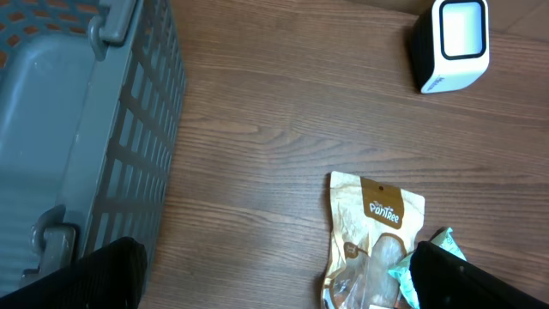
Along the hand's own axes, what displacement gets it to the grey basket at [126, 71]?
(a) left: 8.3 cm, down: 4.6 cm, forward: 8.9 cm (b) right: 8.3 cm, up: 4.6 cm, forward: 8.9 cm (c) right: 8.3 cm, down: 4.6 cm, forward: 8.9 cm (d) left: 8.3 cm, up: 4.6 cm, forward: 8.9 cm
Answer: (d)
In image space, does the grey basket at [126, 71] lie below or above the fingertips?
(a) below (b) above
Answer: (b)
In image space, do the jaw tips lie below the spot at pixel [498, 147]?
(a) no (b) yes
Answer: (b)
